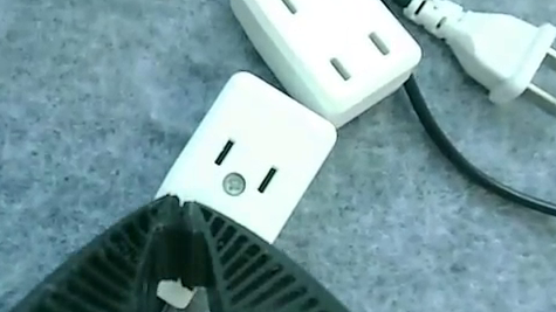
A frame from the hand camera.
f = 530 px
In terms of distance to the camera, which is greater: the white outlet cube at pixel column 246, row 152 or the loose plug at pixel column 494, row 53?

loose plug

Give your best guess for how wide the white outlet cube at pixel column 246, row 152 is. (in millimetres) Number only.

27

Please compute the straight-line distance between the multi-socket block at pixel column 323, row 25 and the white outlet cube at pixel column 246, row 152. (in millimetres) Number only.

38

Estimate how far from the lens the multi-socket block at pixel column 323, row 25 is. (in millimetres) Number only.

128

